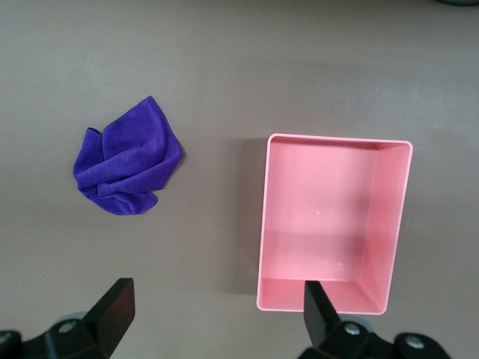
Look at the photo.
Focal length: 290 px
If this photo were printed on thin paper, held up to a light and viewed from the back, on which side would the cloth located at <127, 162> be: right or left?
right
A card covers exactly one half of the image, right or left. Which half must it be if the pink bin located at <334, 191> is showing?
left
